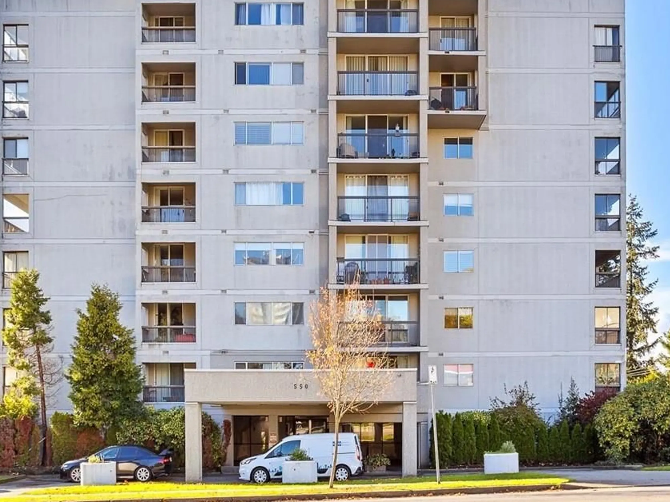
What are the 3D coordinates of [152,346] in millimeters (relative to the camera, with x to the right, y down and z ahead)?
(-6011, 3130, 32182)

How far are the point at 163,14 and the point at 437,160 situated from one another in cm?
1079

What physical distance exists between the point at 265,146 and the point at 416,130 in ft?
16.8

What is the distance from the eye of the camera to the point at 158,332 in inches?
1274

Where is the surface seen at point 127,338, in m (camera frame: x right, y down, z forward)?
(-6.37, 2.64, 29.92)

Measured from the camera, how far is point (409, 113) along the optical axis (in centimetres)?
3219

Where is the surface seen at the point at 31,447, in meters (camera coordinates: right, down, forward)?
(-9.46, 6.11, 30.84)

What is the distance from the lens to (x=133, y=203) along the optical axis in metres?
32.8

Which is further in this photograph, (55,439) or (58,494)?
(55,439)

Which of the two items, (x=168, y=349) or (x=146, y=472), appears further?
(x=168, y=349)

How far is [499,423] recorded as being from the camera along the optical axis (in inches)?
1195

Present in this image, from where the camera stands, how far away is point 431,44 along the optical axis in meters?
32.7

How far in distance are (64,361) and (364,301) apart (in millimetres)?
10836

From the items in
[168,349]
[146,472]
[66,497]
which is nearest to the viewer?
[66,497]

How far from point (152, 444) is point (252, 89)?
38.7ft

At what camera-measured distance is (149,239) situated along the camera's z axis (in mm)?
32054

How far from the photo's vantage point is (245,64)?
31958mm

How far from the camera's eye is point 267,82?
105 feet

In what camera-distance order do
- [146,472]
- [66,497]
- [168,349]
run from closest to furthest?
[66,497] → [146,472] → [168,349]

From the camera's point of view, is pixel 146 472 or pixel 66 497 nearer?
pixel 66 497

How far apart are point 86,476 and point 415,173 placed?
1493 cm

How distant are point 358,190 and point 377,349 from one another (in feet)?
19.7

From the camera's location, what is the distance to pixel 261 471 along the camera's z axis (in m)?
24.3
